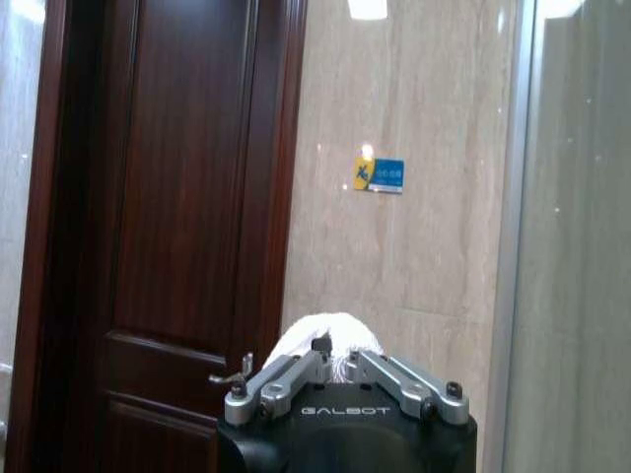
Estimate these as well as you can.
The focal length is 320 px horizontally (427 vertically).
> Camera-to-spot at pixel x=539, y=349 range? No need to be exact. Reply in plain English.
I'd estimate 673 mm.
> What distance is the spot at pixel x=522, y=309 from the camera at? No need to be exact. Reply in plain English.
Looks like 678 mm.
> What's the z-distance of the spot at pixel x=86, y=434 from the camera? No need to be exact. Reply in plain English.
Close to 1015 mm.
> Distance, the spot at pixel x=73, y=315 to the spot at pixel x=601, y=405? No need to be exact. Reply in plain English.
Close to 1432 mm.
> Is the spot at pixel x=601, y=405 nearer than 1000 mm to the camera or not? Yes or no?
yes
> Judging from the image, how far is the spot at pixel x=86, y=434 from the spot at pixel x=539, y=349? No need to be exact. Reply in plain English.
Close to 1289 mm.
> Tell me how far into the scene the spot at pixel x=2, y=159 sits, measured from the camera. No need to be exact. Reply in plain English.
Estimated at 1006 mm.
> Please tell me the depth of the spot at pixel x=96, y=172 as seen from the camera. No need to be exact. Reply in plain English.
Looks like 1052 mm.
